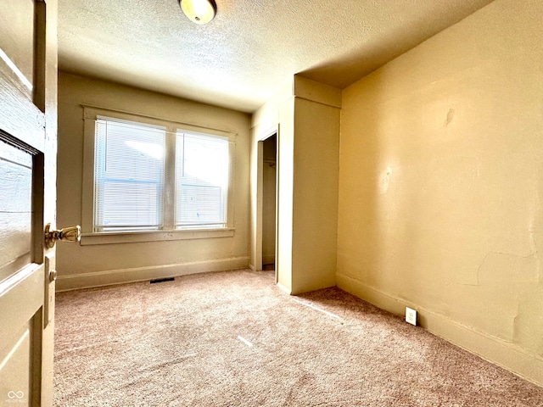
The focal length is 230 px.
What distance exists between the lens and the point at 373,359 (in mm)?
1579

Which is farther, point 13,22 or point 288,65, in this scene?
point 288,65

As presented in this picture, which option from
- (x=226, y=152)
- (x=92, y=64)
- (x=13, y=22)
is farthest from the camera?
(x=226, y=152)

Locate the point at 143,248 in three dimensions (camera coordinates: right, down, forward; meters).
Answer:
(-1.73, 0.61, 3.08)

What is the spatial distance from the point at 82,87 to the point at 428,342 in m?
4.40

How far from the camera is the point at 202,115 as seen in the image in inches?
135

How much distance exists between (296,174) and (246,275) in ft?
5.61

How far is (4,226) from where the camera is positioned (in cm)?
46

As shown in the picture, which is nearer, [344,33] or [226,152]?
[344,33]

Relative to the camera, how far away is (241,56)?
2.30 meters

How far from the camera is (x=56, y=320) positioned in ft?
6.61

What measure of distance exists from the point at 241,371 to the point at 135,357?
0.76 meters

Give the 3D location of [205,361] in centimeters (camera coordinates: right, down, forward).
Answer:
(-45, 107, 154)

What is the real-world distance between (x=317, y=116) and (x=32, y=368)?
9.49ft

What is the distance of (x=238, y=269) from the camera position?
3.67m

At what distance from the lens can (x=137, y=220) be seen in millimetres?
3023

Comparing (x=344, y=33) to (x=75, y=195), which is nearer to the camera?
(x=344, y=33)

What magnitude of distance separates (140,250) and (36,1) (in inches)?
115

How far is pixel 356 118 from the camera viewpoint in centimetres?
269

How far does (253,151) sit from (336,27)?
6.90ft

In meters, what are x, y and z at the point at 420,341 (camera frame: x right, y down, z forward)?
(1.17, 1.08, 1.79)

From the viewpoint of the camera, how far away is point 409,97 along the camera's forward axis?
2139 millimetres

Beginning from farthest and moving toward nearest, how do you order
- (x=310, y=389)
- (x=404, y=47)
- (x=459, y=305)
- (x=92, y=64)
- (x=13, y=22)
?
(x=92, y=64) → (x=404, y=47) → (x=459, y=305) → (x=310, y=389) → (x=13, y=22)
